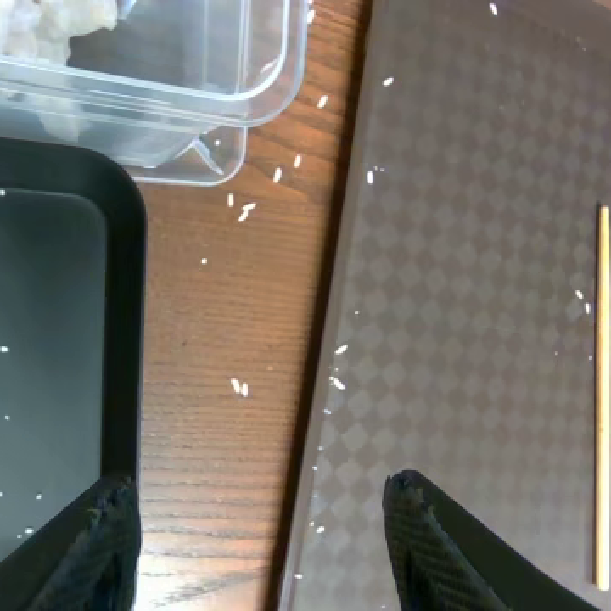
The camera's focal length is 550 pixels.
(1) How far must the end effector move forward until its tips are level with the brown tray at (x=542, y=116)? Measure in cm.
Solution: 27 cm along the approach axis.
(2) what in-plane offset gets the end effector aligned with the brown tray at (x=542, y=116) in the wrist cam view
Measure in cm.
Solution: Approximately 17 cm right and 3 cm up.
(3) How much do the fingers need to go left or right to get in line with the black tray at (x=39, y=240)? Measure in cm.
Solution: For the black tray at (x=39, y=240): 9 cm left.
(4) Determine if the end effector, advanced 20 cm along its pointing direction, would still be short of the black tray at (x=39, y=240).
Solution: Nope
